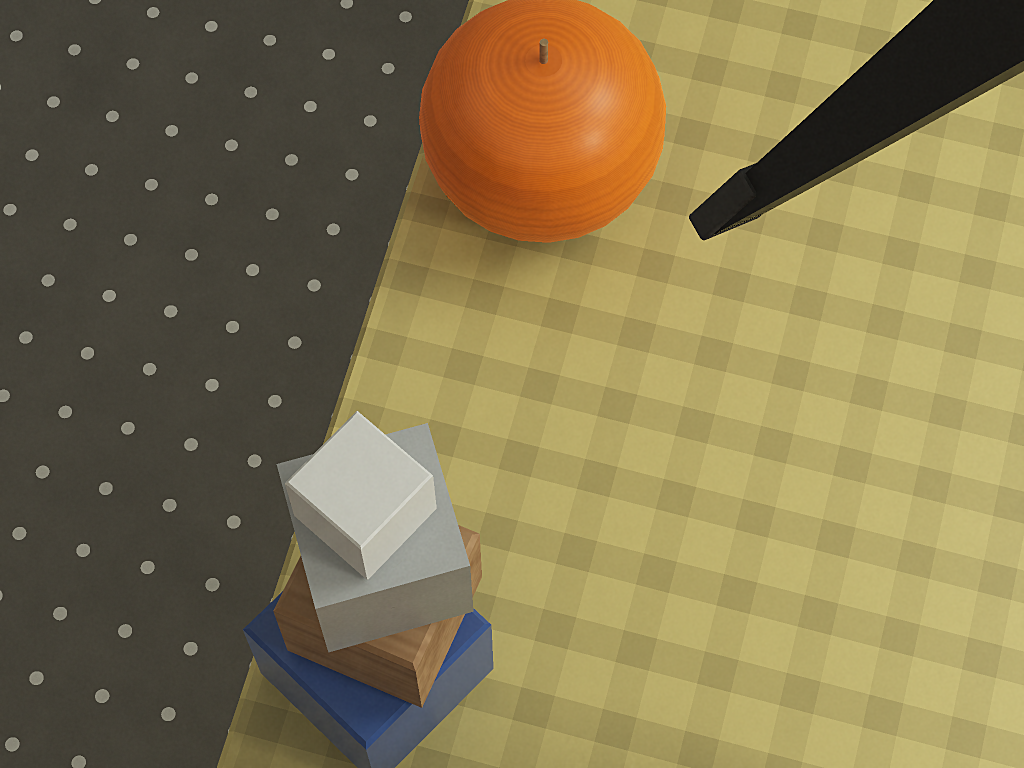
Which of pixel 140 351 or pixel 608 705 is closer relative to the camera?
pixel 608 705

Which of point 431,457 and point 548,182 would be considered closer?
point 431,457

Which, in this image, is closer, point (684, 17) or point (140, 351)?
point (684, 17)

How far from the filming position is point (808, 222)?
2.323 ft

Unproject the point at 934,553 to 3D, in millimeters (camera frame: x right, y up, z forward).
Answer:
(127, -51, 665)

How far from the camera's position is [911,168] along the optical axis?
2.347 feet

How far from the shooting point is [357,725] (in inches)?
23.47

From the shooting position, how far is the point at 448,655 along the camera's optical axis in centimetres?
60.4

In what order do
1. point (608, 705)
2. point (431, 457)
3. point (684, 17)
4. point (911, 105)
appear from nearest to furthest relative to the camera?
point (911, 105) → point (431, 457) → point (608, 705) → point (684, 17)

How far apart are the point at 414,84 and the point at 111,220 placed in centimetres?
24.8

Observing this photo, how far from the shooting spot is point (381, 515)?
51.0cm

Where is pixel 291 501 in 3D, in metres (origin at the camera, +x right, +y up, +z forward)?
(-0.052, -0.028, 0.524)

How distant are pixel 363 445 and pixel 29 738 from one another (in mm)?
1019

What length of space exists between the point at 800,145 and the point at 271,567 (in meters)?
1.134

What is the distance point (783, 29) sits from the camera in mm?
735

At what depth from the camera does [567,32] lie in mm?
656

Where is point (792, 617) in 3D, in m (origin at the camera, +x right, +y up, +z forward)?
(0.084, -0.070, 0.658)

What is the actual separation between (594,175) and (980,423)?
14.4cm

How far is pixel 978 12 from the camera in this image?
366 millimetres

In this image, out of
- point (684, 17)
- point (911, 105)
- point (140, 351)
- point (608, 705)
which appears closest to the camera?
point (911, 105)

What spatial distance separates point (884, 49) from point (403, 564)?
0.652 ft

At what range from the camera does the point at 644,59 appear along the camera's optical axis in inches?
26.27

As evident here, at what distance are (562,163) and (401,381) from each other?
89 mm
